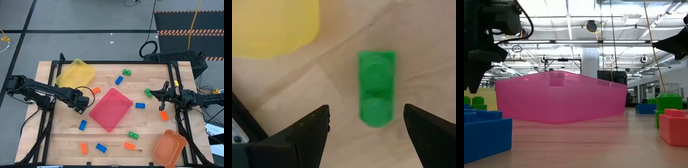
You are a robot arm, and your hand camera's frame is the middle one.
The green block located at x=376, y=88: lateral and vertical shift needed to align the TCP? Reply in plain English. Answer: Pointing the fingers straight at the green block located at x=376, y=88 calls for a shift of 0.8 cm to the right and 1.4 cm up.
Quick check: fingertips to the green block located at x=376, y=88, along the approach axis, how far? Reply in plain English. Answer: Measured along the approach axis, the fingertips are short of the green block located at x=376, y=88 by 1.0 cm.
